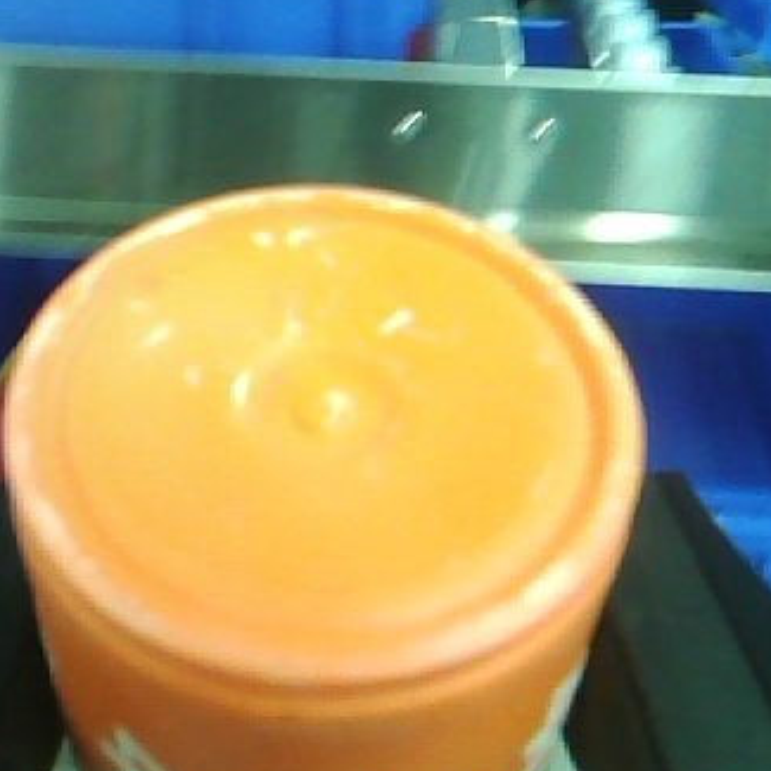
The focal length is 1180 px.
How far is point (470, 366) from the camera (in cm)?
9.0
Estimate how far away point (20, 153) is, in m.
0.530
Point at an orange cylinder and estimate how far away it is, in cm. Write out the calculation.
Pixel: (323, 430)
Edge pixels: (15, 513), (632, 513)
Size in the image = 632 - 15 = 617 px
Real size: about 4.3 cm
Depth = focal length * real size / size in the image = 1180 * 4.3 / 617 = 8.2 cm
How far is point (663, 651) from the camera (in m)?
0.084
